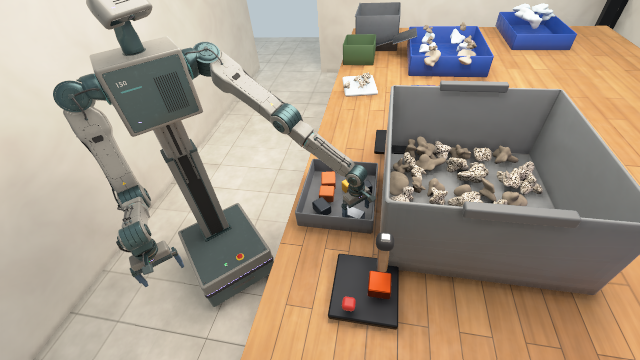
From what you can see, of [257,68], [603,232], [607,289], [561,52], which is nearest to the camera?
[603,232]

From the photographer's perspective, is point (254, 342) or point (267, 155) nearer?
point (254, 342)

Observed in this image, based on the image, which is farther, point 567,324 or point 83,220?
point 83,220

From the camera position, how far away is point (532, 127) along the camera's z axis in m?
1.531

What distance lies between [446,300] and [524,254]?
0.990ft

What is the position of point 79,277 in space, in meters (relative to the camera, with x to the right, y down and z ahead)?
(-1.558, 0.632, 2.006)

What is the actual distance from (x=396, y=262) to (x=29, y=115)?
2006 mm

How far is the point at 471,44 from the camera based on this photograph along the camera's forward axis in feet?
7.255

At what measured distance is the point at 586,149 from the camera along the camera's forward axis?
118.3 cm

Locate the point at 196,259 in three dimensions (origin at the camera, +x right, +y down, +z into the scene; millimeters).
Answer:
(-750, 483, 1880)

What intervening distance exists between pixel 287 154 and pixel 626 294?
2461 millimetres

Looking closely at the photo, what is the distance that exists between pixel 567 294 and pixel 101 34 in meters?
2.827

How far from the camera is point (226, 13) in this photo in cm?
353.0

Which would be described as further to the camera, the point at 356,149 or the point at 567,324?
the point at 356,149

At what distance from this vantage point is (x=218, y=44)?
3.417m

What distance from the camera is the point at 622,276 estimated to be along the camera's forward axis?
1.129 m

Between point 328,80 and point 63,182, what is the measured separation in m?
3.117

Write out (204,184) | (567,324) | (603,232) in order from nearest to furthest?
(603,232), (567,324), (204,184)

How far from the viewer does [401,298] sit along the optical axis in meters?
1.125

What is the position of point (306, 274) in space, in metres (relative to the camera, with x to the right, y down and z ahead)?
(-0.053, 0.373, 1.222)

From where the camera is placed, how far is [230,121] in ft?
11.586

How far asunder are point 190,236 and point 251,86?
1221mm

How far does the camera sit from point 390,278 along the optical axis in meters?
1.101
